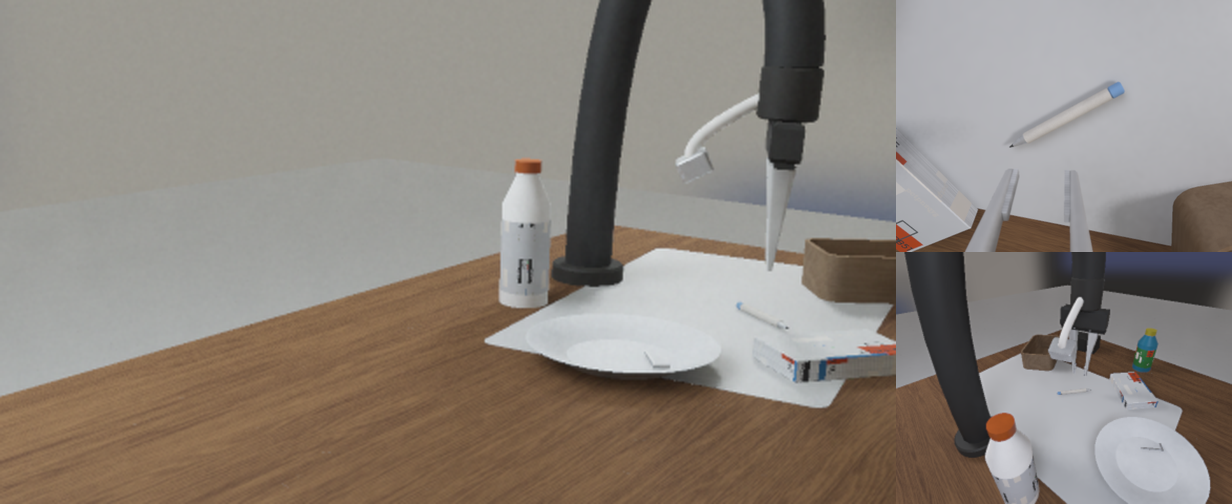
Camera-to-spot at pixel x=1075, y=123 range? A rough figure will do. roughly 7 inches
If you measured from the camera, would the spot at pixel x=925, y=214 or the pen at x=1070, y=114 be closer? the pen at x=1070, y=114
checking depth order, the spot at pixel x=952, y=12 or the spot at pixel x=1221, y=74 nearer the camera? the spot at pixel x=952, y=12
